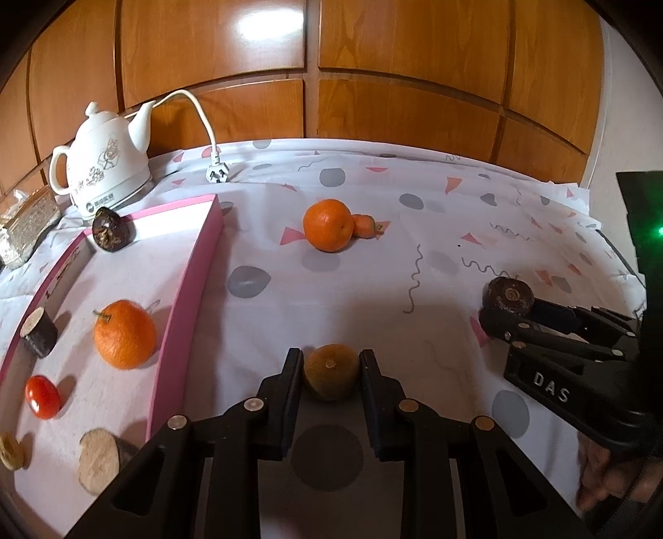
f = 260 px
> Can you see whether the surface at (429, 334) or the surface at (520, 202) is farther from the camera?
The surface at (520, 202)
> What's the range from the camera to the surface at (285, 315), in cm?
14.9 cm
> Say which is nearer to the lens: the surface at (174, 161) or the surface at (184, 316).
The surface at (184, 316)
> Say which is more distant from the camera: the surface at (132, 325) or the surface at (547, 312).
The surface at (547, 312)
> how far is the surface at (429, 334) from the surface at (547, 312) in real life
Measure in cm.
10.3 cm
